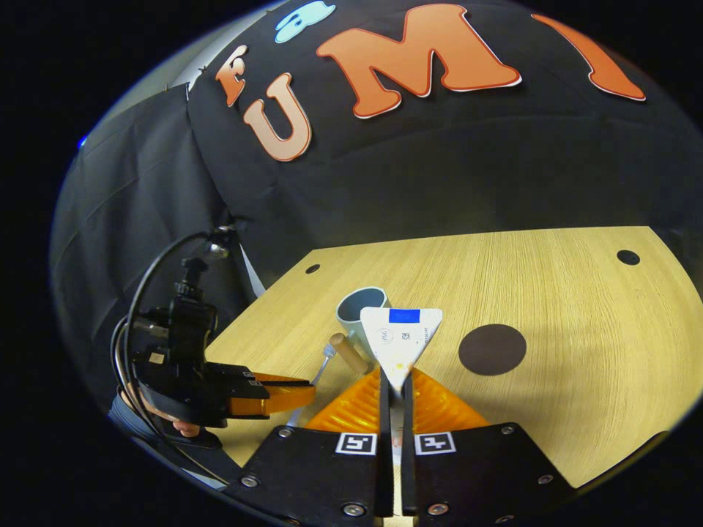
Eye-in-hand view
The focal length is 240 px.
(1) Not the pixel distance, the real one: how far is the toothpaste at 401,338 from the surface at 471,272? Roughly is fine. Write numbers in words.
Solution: Three hundred seventy-five millimetres.
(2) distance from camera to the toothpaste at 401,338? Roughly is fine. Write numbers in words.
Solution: One hundred twenty-eight millimetres.
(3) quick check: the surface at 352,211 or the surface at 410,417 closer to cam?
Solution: The surface at 410,417.
